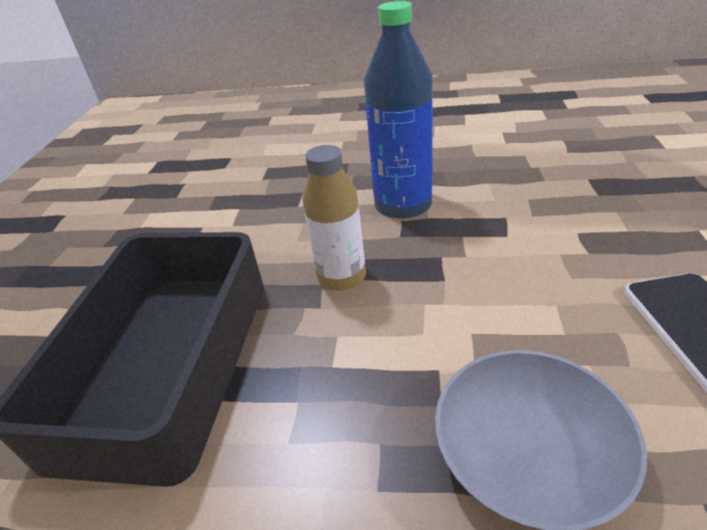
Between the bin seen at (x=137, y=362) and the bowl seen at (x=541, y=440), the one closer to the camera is the bowl.
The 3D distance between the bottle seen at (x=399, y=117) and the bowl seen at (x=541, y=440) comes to 311 mm.
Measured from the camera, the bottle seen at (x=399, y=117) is 481 mm away.
